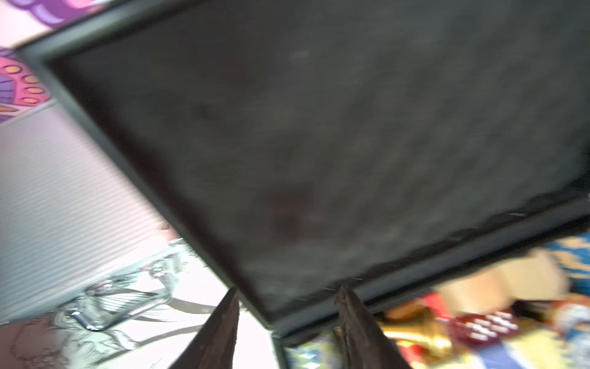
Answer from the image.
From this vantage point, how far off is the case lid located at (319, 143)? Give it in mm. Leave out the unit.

106

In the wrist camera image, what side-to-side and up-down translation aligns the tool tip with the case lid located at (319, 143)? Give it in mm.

right 14, then up 57

